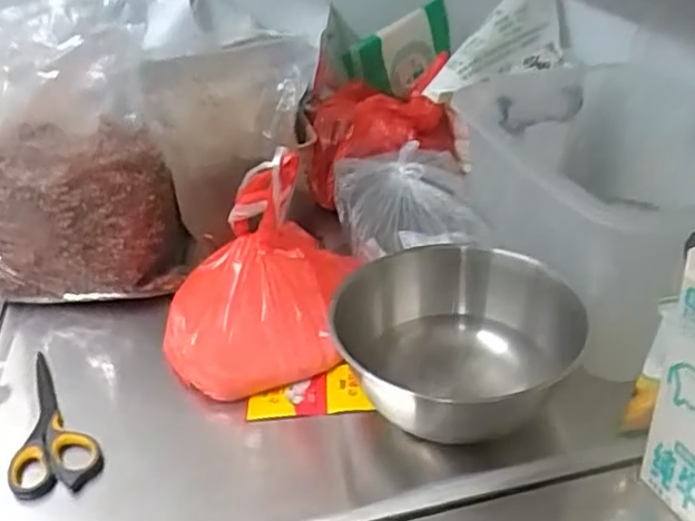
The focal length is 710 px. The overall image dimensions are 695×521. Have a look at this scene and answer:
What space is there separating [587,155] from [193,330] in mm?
479

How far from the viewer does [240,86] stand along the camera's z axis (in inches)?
31.31

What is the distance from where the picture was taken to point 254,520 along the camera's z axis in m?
0.55

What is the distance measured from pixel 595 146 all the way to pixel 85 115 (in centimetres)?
59.4

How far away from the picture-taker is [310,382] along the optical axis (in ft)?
2.24

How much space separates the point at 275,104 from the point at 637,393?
1.521 feet

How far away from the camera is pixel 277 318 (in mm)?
669

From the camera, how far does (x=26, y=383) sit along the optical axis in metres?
0.78

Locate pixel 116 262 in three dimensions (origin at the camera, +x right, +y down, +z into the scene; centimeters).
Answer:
(-25.8, 0.2, 79.0)

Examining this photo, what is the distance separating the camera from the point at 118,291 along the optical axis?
0.80 m

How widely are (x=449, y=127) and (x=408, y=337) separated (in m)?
0.36

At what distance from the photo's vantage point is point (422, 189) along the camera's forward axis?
0.80 meters

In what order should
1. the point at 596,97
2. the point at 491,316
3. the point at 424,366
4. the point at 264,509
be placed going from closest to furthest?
the point at 264,509
the point at 424,366
the point at 491,316
the point at 596,97

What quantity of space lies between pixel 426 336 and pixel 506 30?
1.426 feet

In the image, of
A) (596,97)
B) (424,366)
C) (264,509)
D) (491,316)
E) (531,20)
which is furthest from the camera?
(531,20)

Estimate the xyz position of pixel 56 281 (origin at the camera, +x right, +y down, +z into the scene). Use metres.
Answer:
(-0.330, 0.023, 0.803)

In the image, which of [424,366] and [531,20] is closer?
[424,366]

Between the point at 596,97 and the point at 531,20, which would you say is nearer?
the point at 596,97

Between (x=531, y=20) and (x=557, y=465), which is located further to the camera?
(x=531, y=20)

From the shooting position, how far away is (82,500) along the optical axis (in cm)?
59.7

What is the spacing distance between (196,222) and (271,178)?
0.691ft

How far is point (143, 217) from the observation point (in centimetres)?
79.0

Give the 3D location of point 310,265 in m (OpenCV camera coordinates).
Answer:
(-0.037, 0.005, 0.707)
